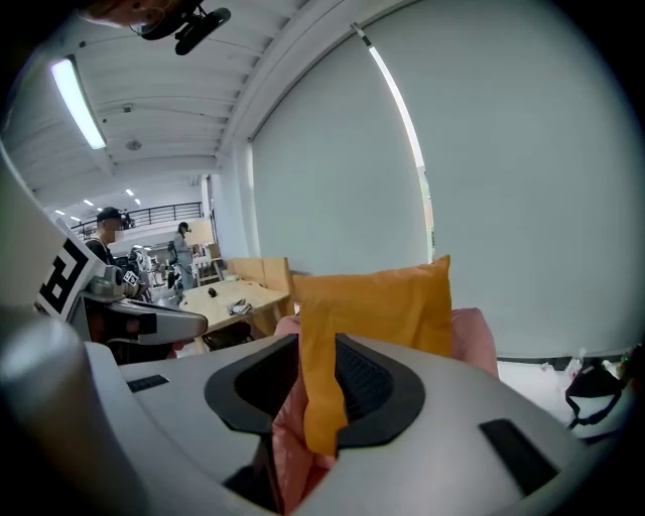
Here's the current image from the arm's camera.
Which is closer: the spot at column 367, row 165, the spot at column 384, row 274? the spot at column 384, row 274
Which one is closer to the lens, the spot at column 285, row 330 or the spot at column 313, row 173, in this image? the spot at column 285, row 330
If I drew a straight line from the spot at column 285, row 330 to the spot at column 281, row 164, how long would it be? about 1.395 metres
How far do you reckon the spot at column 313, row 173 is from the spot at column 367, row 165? about 0.428 metres
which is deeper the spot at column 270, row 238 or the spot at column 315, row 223 the spot at column 270, row 238
